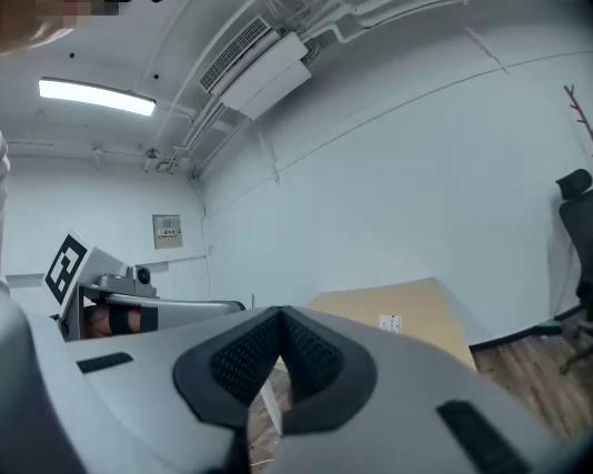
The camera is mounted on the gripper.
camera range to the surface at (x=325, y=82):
1.21 m
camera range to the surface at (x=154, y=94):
0.90 m
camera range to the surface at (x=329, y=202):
1.32 m
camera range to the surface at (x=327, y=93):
1.23 m
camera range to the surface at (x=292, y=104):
1.42 m
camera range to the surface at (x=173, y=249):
1.88 m
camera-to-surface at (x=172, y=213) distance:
1.95 m
